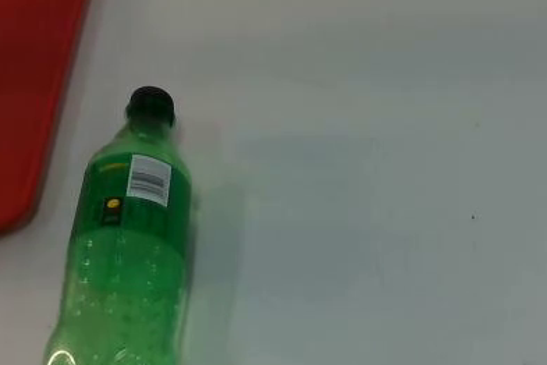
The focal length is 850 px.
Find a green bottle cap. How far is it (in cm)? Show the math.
Position in the image: (152, 102)
Endpoints: (130, 100), (172, 107)
Apparent span = √((172 - 130)² + (107 - 100)²) = 43 px
Physical span ≈ 2.7 cm
Depth = focal length × physical span / apparent span = 850 × 2.7 / 43 = 53.4 cm
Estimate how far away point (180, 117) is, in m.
0.607
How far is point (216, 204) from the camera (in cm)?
55.0
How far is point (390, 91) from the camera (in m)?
0.616
